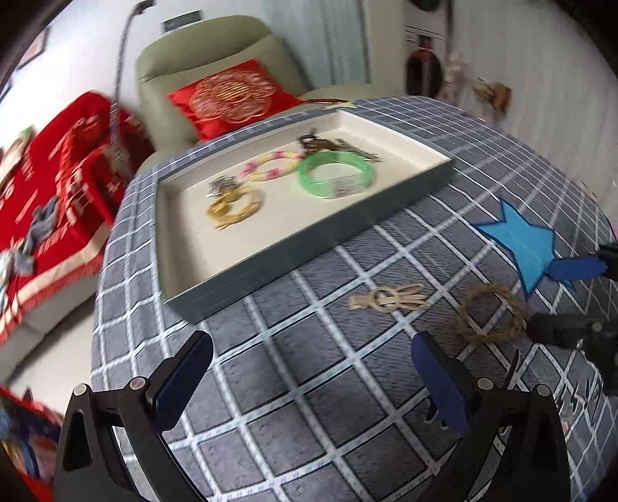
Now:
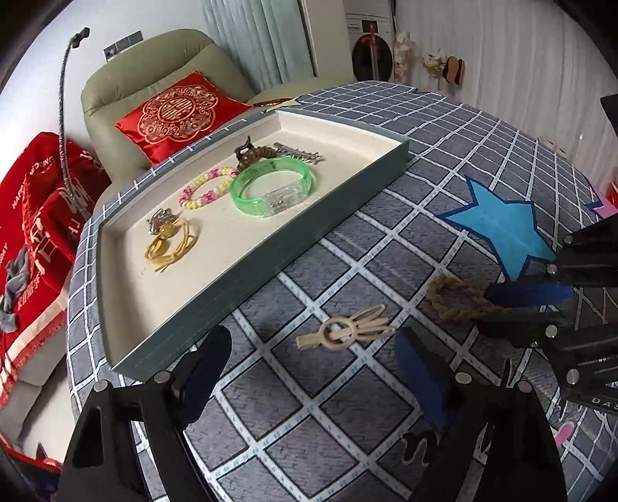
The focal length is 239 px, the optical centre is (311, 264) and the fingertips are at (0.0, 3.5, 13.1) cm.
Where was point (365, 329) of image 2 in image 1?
[406, 300]
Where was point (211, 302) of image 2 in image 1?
[271, 260]
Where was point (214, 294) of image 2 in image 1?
[276, 253]
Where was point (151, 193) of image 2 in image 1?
[212, 161]
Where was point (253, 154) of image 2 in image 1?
[318, 144]
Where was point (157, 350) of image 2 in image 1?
[211, 294]
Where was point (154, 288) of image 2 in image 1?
[212, 242]
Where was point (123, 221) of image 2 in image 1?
[181, 181]
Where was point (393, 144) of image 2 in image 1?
[441, 158]
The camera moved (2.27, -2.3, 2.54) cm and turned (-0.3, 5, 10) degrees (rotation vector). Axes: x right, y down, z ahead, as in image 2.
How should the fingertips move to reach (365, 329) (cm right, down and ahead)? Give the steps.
Same point in image 1: (406, 300)
Lens distortion: small
With the camera's turn undone = (406, 300) rotated by (0.3, -5, -10) degrees = (387, 283)
Disparity in y = 283 - 329 = -46 px
Pixels from centre = 283 - 264 = 19 px
Depth = (focal length * move down - pixels from centre * move ahead) / disparity = (239 * (-2.3) - 19 * 2.54) / (-46) = (-549.7 - 48.26) / (-46) = -597.96 / (-46) = 13.0 cm
Right of the camera ~ 3.0 cm
Down from the camera ~ 3.7 cm
Offset = (right, down, depth) - fingertips = (3.0, 3.7, 13.0) - (0.0, 3.5, 13.1) = (3.0, 0.2, -0.1) cm
Between the fingers? maybe
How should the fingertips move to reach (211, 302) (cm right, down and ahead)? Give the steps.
Same point in image 1: (271, 260)
Lens distortion: too large to triangulate
Estimated depth ~ 12.8 cm
Right of the camera ~ -5.8 cm
Down from the camera ~ 2.2 cm
Offset = (right, down, depth) - fingertips = (-5.8, 2.2, 12.8) - (0.0, 3.5, 13.1) = (-5.8, -1.3, -0.3) cm
Between the fingers? no
